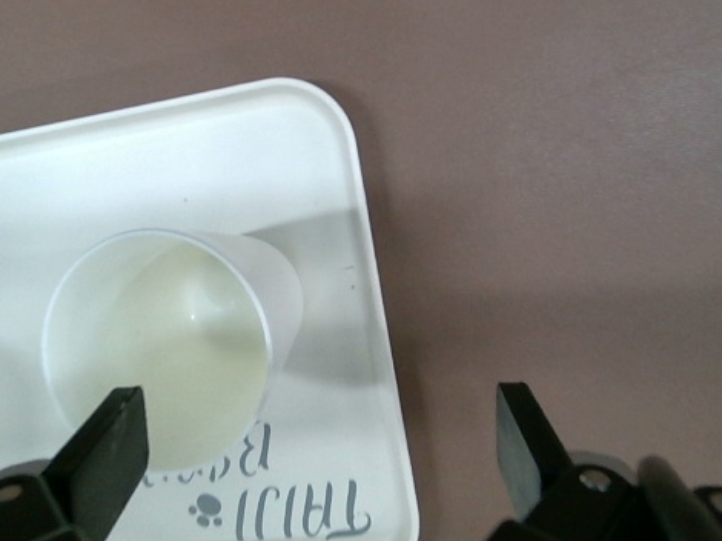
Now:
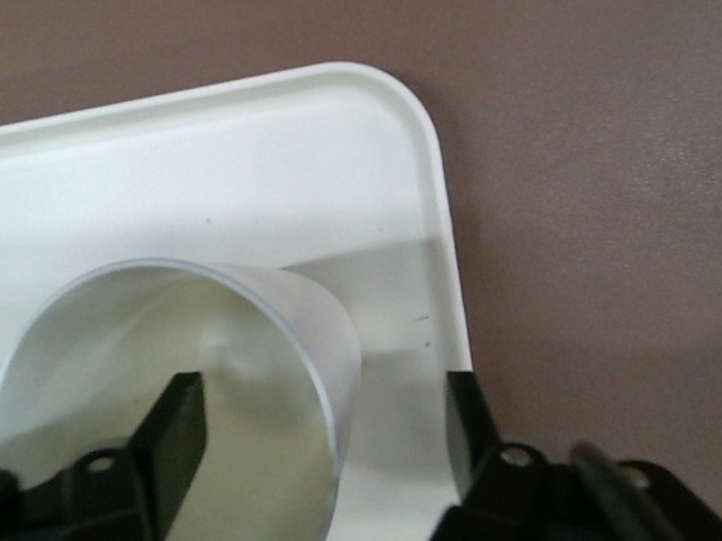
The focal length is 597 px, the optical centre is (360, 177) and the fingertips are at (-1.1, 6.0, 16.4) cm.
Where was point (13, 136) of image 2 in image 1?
[25, 138]
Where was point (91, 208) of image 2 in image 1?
[93, 192]
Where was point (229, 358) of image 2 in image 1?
[205, 301]
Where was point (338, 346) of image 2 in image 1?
[284, 292]
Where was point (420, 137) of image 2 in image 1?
[341, 133]
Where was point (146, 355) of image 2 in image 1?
[143, 301]
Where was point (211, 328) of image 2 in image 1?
[191, 278]
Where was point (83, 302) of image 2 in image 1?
[99, 261]
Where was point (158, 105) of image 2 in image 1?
[140, 112]
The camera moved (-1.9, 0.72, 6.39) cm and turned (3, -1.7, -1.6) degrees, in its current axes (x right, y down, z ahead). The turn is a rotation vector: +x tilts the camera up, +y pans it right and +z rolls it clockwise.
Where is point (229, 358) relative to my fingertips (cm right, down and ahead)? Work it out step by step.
Same point in image 1: (205, 301)
Lens distortion: small
With the camera's turn undone = (205, 301) rotated by (-3, 1.7, 1.6) degrees = (218, 329)
Shift in y = 329 - 358 = -29 px
Pixels from centre = 329 - 177 = 152 px
Depth = (focal length * move down - pixels from centre * move ahead) / shift = (597 * 0.72 - 152 * 6.39) / (-29) = (429.84 - 971.28) / (-29) = -541.44 / (-29) = 18.7 cm
Right of the camera = (x - centre x) * depth / focal length = (229 - 360) * 18.7 / 597 = -4.1 cm
Down from the camera = (y - centre y) * depth / focal length = (358 - 177) * 18.7 / 597 = 5.7 cm
Offset = (right, down, depth) - fingertips = (-4.1, 5.7, 18.7) - (-1.1, 6.0, 16.4) = (-3.0, -0.3, 2.3) cm
Would the fingertips close on that exact spot? no
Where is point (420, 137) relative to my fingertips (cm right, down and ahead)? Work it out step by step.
Same point in image 1: (341, 133)
Lens distortion: small
With the camera's turn undone = (341, 133) rotated by (-3, 1.7, 1.6) degrees = (360, 164)
Shift in x = 360 - 420 = -60 px
Pixels from centre = 360 - 360 = 0 px
Depth = (focal length * move right - pixels from centre * move ahead) / shift = (597 * (-1.9) - 0 * 6.39) / (-60) = (-1134.3 - 0) / (-60) = -1134.3 / (-60) = 18.9 cm
Right of the camera = (x - centre x) * depth / focal length = (420 - 360) * 18.9 / 597 = 1.9 cm
Down from the camera = (y - centre y) * depth / focal length = (137 - 177) * 18.9 / 597 = -1.3 cm
Offset = (right, down, depth) - fingertips = (1.9, -1.3, 18.9) - (-1.1, 6.0, 16.4) = (3.0, -7.3, 2.5) cm
Would the fingertips close on that exact spot? no
